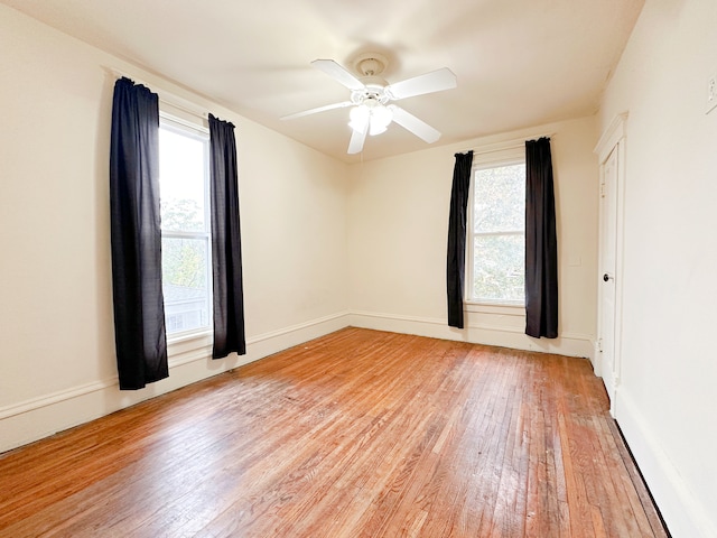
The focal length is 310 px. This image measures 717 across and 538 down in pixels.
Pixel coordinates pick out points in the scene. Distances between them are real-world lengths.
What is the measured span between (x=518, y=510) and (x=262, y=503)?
120 cm

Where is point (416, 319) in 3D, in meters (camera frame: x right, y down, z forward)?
(0.85, 0.75, 4.62)

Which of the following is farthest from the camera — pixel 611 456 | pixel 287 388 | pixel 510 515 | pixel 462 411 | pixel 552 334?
pixel 552 334

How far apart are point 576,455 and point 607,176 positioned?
2.37 m

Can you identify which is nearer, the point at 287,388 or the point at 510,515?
the point at 510,515

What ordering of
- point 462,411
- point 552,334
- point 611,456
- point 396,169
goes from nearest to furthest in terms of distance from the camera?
point 611,456
point 462,411
point 552,334
point 396,169

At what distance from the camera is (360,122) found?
2479 mm

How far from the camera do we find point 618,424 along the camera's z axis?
2.14 m

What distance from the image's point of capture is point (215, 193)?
3.03 meters

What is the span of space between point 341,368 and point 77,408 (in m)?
2.11

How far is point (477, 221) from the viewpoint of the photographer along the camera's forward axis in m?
4.16

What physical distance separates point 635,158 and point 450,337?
9.46 ft

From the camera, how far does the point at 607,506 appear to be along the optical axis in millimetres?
1477

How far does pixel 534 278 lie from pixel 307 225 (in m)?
2.94

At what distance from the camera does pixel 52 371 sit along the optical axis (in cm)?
211

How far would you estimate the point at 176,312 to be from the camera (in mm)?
2895

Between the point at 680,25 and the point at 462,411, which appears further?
the point at 462,411

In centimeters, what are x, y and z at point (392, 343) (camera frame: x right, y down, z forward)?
(46, 100, 419)

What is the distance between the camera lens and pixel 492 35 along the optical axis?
212cm

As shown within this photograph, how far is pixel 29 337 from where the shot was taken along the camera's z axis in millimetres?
2018

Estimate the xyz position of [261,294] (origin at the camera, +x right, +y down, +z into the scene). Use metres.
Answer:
(-1.13, 0.29, 3.64)

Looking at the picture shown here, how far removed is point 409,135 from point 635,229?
259cm

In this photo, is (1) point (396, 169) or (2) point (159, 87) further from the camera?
(1) point (396, 169)
